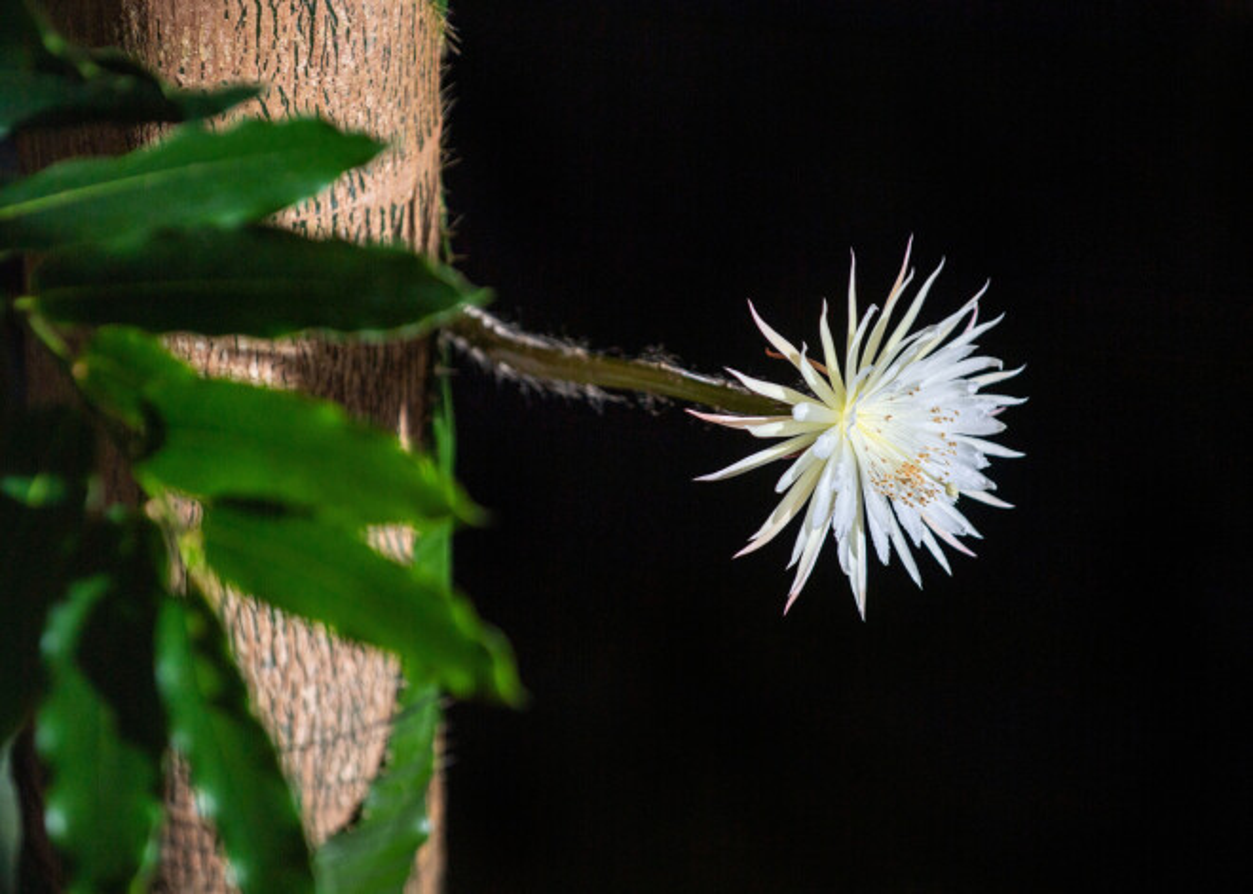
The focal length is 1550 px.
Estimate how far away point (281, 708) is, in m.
0.629
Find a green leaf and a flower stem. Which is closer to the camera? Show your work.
Green leaf: at (249, 285), depth: about 44.4 cm
Flower stem: at (598, 365), depth: about 57.3 cm
Depths: 44.4 < 57.3
Answer: green leaf
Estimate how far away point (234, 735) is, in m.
0.461
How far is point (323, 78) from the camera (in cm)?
56.4
